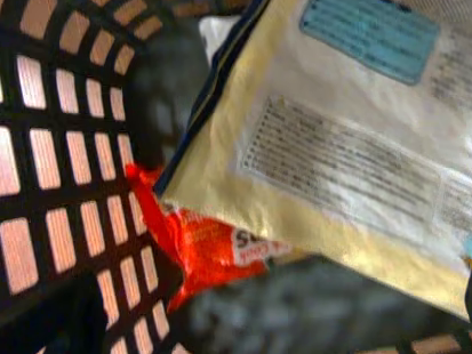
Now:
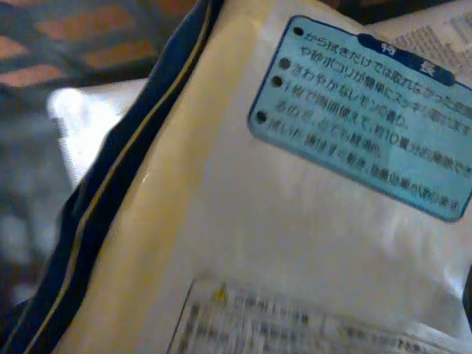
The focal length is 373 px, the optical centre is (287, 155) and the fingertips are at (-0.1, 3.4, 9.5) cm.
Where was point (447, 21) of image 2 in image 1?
out of view
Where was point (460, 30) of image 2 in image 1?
out of view
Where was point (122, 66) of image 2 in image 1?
[242, 5]
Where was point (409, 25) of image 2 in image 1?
out of view
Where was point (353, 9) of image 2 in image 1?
out of view
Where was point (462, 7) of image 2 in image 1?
out of view
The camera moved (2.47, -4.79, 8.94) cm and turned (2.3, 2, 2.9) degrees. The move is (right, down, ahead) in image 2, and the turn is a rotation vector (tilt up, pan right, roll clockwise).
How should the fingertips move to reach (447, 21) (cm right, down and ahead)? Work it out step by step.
In image 1: out of view, so can't triangulate
Depth ≈ 12.9 cm
Right of the camera = (x − centre x) × depth ÷ focal length = (447 − 287) × 12.9 ÷ 373 = 5.5 cm
Down from the camera = (y − centre y) × depth ÷ focal length = (21 − 155) × 12.9 ÷ 373 = -4.6 cm
Offset = (right, down, depth) − fingertips = (5.5, -4.6, 12.9) − (-0.1, 3.4, 9.5) = (5.6, -8.0, 3.4) cm
Is that point where the fingertips would close? no
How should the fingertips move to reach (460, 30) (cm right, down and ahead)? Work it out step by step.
In image 1: out of view, so can't triangulate
Depth ≈ 12.7 cm
Right of the camera = (x − centre x) × depth ÷ focal length = (460 − 287) × 12.7 ÷ 373 = 5.9 cm
Down from the camera = (y − centre y) × depth ÷ focal length = (30 − 155) × 12.7 ÷ 373 = -4.3 cm
Offset = (right, down, depth) − fingertips = (5.9, -4.3, 12.7) − (-0.1, 3.4, 9.5) = (6.0, -7.7, 3.2) cm
Is that point where the fingertips would close? no
